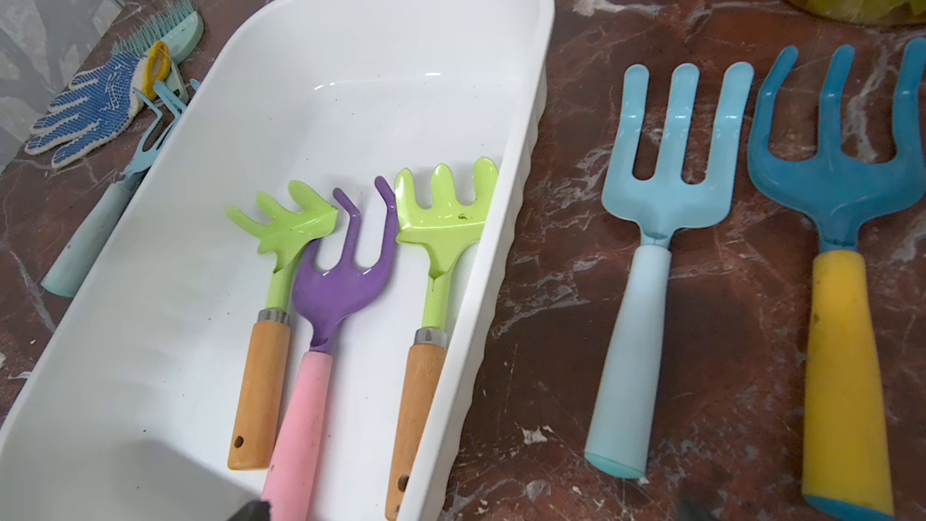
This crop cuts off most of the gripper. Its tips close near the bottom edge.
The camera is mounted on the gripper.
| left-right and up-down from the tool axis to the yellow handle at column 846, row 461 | right: 14cm, down: 4cm |
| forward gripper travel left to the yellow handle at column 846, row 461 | 5cm |
